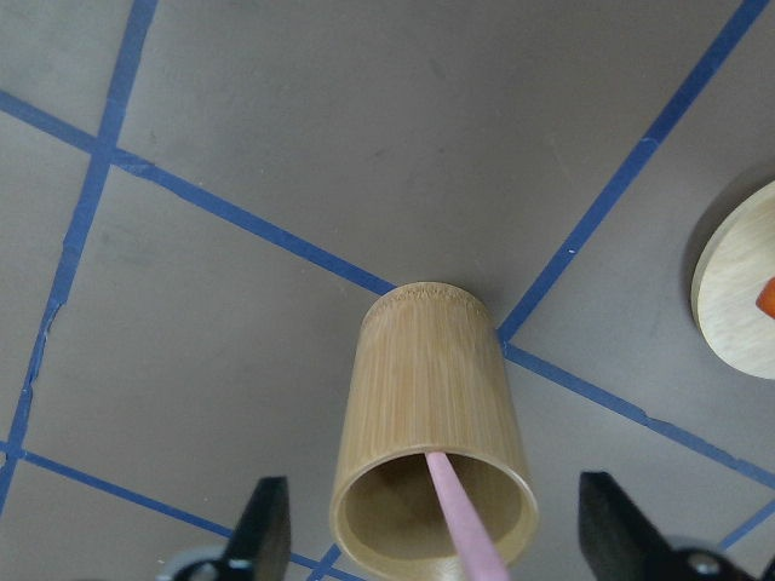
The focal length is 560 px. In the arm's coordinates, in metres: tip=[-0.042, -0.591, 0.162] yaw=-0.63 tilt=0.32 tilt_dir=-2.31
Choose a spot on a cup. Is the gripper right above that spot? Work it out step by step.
Cup: at (429, 390)
Spot straight below the gripper: (431, 493)
Error right in the picture: about 0.002 m
Error up in the picture: about -0.013 m, ignoring height (the point only appears above the landing spot because of the viewpoint)
Picture right, in the arm's axes = (cos(yaw), sin(yaw)) = (cos(-0.63), sin(-0.63)) = (0.808, -0.589)
Picture up, in the arm's axes = (-sin(yaw), cos(yaw)) = (0.589, 0.808)
Move = error right * picture right + error up * picture up = 0.002 * (0.808, -0.589) + (-0.013) * (0.589, 0.808) = (-0.006, -0.012) m
Goal = tip + move = (-0.042, -0.591) + (-0.006, -0.012) = (-0.048, -0.603) m
Length of the move = sqrt((-0.006)^2 + (-0.012)^2) = 0.013 m
Lined up (within 0.02 m)? 0.013 < 0.02, so yes
